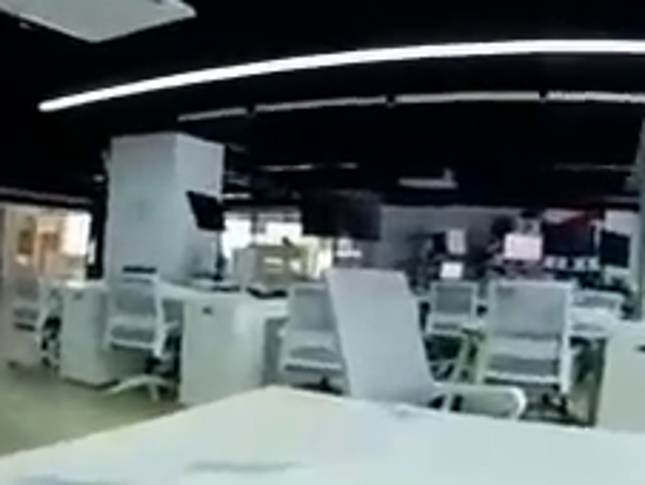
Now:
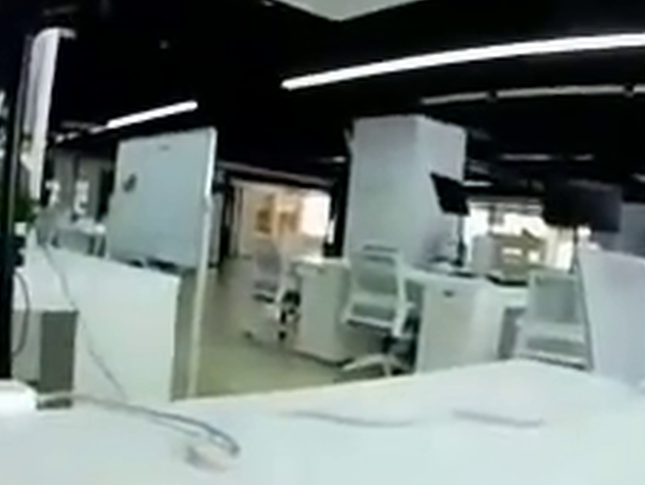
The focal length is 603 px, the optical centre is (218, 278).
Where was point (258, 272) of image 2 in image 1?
[18, 300]
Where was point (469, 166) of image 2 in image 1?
[228, 180]
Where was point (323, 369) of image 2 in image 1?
[88, 395]
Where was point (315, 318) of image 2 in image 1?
[75, 343]
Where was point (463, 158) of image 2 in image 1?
[222, 172]
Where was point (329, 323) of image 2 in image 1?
[90, 348]
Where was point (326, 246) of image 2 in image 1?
[88, 266]
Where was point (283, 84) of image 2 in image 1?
[41, 105]
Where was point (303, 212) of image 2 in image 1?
[65, 232]
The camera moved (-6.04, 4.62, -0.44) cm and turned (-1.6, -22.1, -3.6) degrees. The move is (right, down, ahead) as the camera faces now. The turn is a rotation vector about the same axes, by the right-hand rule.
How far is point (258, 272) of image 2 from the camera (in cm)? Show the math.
In image 1: (18, 300)
Lens distortion: too large to triangulate
Estimated depth ≈ 504.2 cm
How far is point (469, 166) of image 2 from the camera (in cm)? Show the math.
In image 1: (228, 180)
Lens distortion: too large to triangulate
Estimated depth ≈ 529.6 cm
